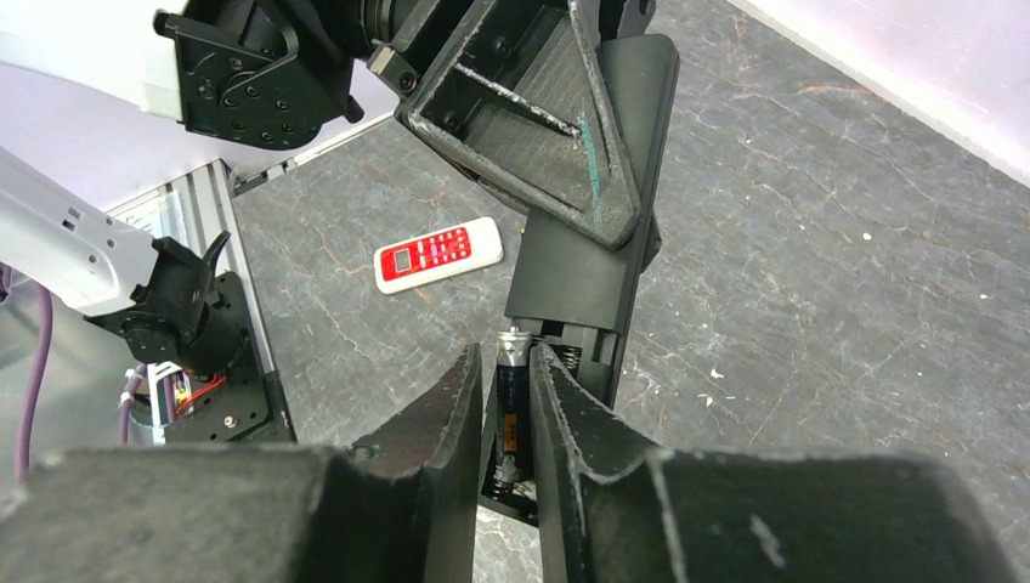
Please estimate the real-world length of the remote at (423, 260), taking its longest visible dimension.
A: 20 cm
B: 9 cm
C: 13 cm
C
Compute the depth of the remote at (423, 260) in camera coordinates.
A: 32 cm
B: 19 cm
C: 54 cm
C
